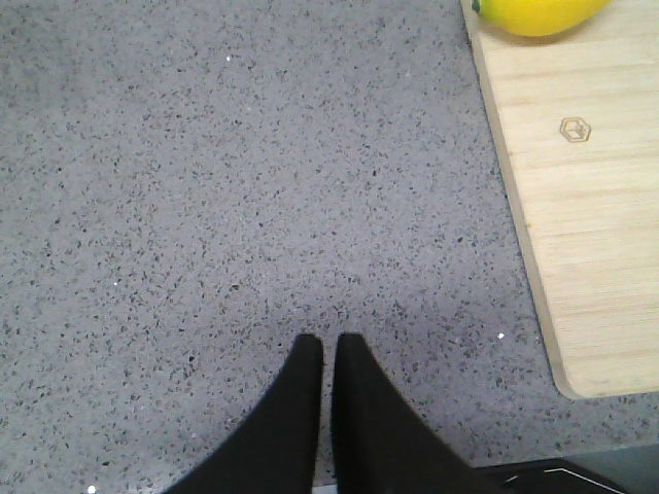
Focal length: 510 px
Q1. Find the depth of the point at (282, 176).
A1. 0.30 m

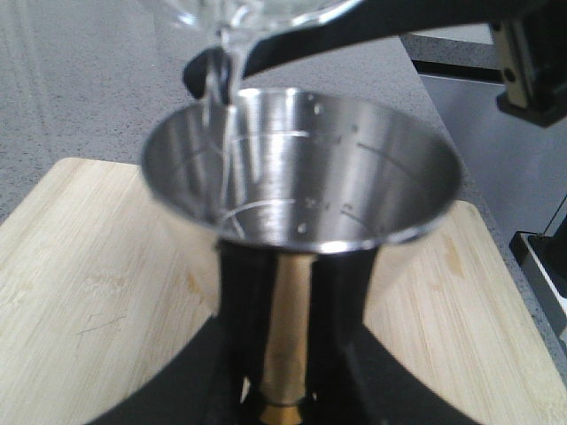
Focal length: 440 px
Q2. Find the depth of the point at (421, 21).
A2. 0.09 m

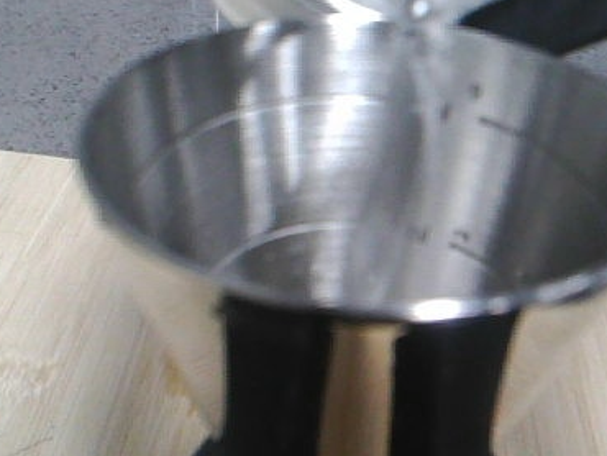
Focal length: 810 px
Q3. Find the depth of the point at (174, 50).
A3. 0.08 m

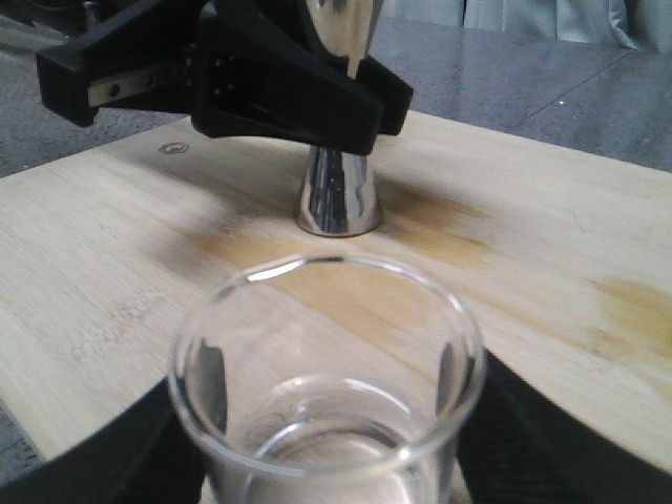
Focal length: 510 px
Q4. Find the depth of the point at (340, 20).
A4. 0.18 m

